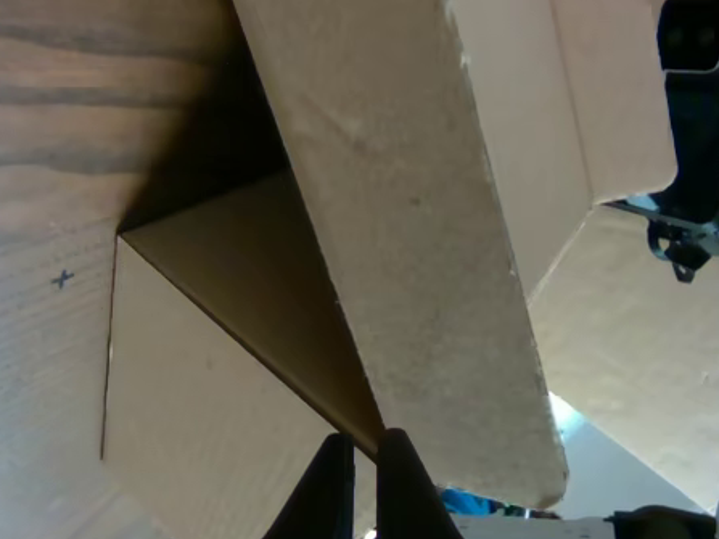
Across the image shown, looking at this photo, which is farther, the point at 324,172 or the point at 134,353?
the point at 134,353

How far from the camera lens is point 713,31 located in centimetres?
28.7

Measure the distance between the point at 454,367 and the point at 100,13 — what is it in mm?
93

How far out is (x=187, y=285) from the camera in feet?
0.442

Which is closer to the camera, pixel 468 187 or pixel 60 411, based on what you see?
pixel 468 187

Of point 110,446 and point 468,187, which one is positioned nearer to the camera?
point 468,187

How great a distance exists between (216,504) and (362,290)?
0.364 ft

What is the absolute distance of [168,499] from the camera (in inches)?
7.37

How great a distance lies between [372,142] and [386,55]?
0.013 m

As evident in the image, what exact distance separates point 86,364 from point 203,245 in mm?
62

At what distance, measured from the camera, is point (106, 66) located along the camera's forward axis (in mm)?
106

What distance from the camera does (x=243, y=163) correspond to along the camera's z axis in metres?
0.170

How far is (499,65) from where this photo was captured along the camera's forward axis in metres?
0.181

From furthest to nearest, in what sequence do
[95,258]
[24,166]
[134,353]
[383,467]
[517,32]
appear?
1. [517,32]
2. [134,353]
3. [95,258]
4. [24,166]
5. [383,467]

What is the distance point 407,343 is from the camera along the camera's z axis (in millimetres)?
96

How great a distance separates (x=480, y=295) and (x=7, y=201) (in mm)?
96

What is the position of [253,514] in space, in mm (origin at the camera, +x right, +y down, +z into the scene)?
(-32, 74, 158)

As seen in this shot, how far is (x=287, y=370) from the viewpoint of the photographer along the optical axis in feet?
0.407

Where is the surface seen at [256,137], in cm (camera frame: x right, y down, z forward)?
(-3.3, -4.2, 16.7)

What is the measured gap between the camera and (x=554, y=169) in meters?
0.216

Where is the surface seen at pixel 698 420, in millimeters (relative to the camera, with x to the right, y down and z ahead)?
(531, 237, 808)

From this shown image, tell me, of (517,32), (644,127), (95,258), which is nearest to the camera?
(95,258)

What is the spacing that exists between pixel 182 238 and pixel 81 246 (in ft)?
0.084
